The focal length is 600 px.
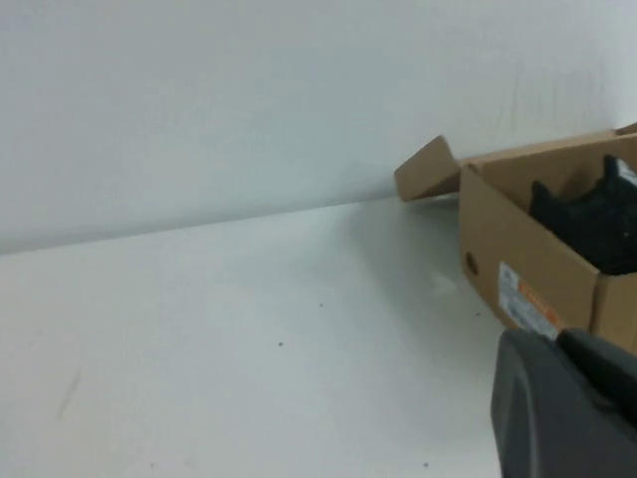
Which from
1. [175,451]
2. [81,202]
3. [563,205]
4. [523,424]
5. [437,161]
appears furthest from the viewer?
[81,202]

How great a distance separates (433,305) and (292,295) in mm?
146

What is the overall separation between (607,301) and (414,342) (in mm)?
181

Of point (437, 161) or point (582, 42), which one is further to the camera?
point (582, 42)

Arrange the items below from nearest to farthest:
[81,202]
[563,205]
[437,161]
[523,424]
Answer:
[523,424]
[563,205]
[437,161]
[81,202]

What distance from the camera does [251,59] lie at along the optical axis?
689 millimetres

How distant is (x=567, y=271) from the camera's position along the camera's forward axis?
0.443 meters

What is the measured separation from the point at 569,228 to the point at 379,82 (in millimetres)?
299

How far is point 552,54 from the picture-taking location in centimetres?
77.3

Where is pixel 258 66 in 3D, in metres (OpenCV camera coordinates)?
(-0.069, -0.197, 0.696)

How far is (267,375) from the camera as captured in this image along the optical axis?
52.9 cm

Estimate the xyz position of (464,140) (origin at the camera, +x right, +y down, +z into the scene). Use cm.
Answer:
(19.4, -13.1, 81.0)

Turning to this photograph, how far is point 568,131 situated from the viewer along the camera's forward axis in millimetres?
837

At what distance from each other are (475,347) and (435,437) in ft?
0.369

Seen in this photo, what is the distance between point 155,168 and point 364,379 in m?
0.386

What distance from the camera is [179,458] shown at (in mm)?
456

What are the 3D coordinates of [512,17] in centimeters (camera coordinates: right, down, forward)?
(23.1, -26.4, 73.5)

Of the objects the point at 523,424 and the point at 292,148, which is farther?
the point at 292,148

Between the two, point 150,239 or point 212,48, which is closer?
point 212,48

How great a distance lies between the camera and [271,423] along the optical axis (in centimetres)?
48.0

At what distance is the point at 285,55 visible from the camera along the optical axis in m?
0.695

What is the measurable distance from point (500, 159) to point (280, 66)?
0.898 ft

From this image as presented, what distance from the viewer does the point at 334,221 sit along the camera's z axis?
30.23 inches
